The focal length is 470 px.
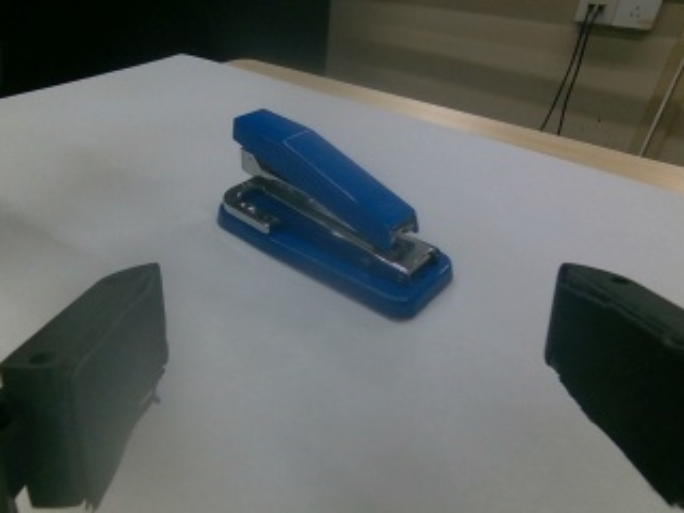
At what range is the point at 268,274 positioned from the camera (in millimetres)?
233

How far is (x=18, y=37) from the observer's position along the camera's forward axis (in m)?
0.700

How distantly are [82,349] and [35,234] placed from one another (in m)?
0.240

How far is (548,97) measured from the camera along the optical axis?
134.7 centimetres

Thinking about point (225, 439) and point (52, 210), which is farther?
point (52, 210)

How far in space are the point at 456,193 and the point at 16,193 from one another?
0.947 feet

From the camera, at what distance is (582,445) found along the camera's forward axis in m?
0.165

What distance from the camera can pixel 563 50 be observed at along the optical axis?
1.274 m

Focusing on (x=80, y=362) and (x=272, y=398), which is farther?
(x=272, y=398)

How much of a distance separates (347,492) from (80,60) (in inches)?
35.52

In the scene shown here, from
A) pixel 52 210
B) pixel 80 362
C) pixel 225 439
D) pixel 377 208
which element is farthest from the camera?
pixel 52 210

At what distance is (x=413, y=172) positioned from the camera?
12.96 inches

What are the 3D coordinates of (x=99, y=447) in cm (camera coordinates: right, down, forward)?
(-3.5, 2.8, 6.5)

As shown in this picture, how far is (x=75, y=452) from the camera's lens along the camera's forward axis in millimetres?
60

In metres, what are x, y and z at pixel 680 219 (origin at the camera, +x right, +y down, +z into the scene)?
(0.202, -0.022, 0.289)

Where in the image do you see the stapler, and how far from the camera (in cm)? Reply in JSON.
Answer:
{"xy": [332, 219], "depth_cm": 23.4}

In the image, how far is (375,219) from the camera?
212mm

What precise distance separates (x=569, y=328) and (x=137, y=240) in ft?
0.752
